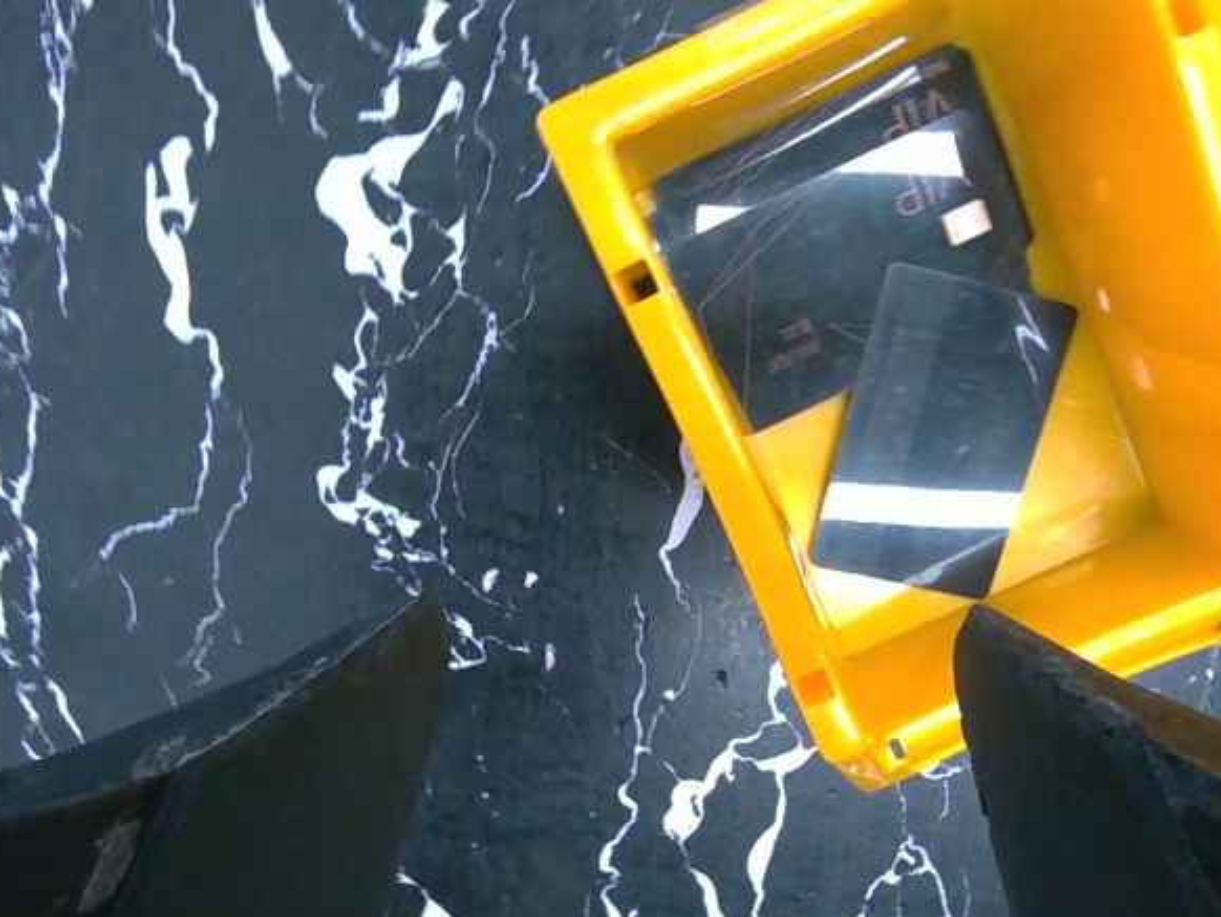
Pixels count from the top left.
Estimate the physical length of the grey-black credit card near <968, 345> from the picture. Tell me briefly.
Looks like 8.5cm.
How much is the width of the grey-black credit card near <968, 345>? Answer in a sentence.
My estimate is 5.3cm.
